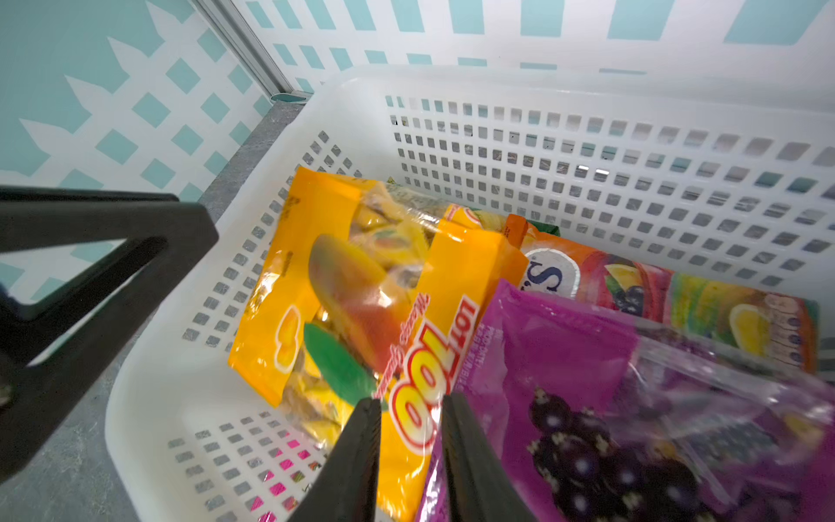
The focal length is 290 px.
For a robot that picked up the fruit-printed bag located at (705, 302), which way would it carry it to reach the purple bag located at (564, 361), left or right in the frame?
left
i'm wondering: would 1 centimeter forward leave the fingertips short of the purple bag located at (564, 361)? True or false?
true
Determine whether a 20 centimeters forward translation of the gripper moves the fingertips beyond the point level with the fruit-printed bag located at (705, 302). True or false?
true
